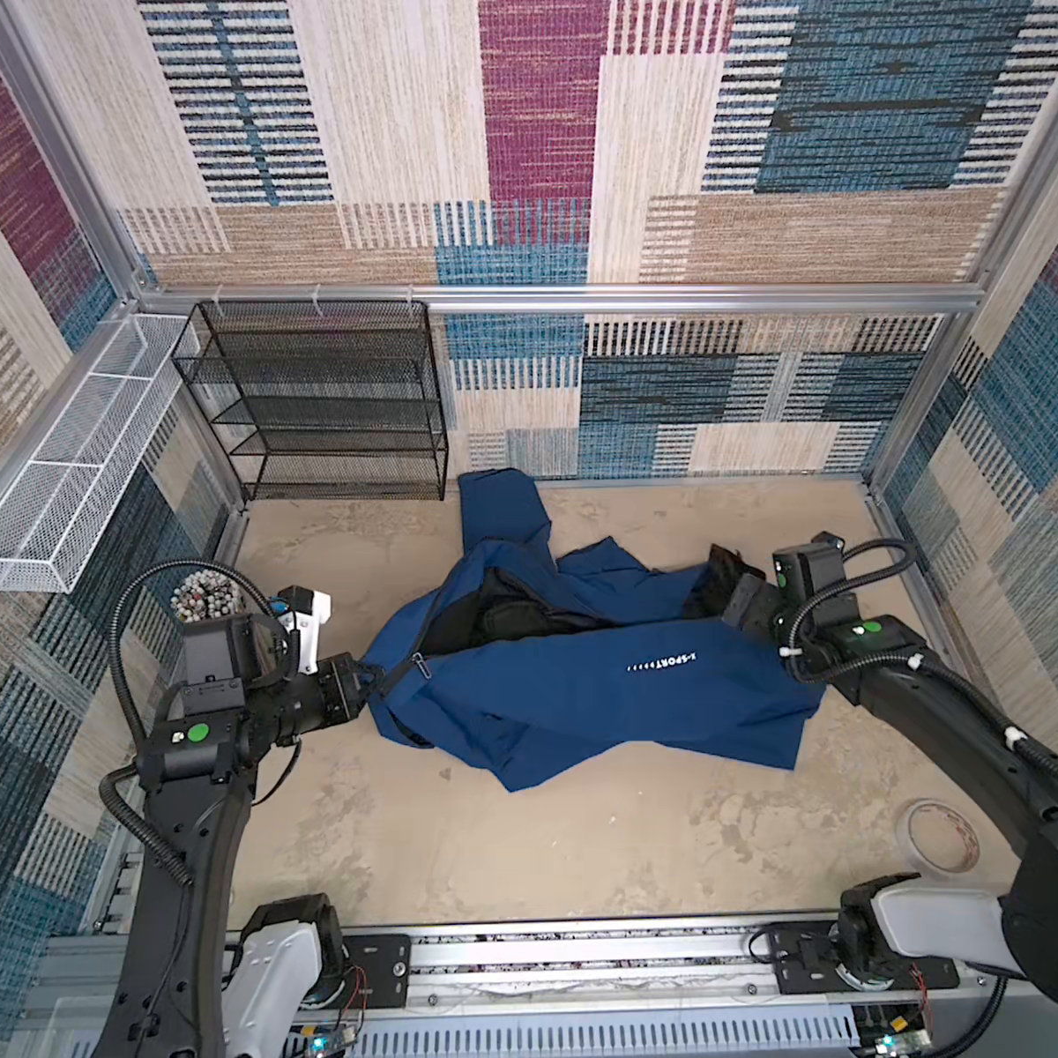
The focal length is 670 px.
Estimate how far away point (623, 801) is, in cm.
86.8
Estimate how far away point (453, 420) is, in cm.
115.6
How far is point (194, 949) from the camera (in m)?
0.424
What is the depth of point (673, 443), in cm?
121.0
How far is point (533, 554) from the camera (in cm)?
108.2
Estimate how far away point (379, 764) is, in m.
0.907
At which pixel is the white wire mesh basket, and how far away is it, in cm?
(40, 538), 71.3 cm
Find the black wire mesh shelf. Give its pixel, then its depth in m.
(308, 399), 1.119 m
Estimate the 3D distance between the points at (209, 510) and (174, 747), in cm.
76.3
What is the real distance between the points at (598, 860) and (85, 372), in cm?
86.7
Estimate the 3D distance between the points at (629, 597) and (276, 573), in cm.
59.5
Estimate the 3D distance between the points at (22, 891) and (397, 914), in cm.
41.2
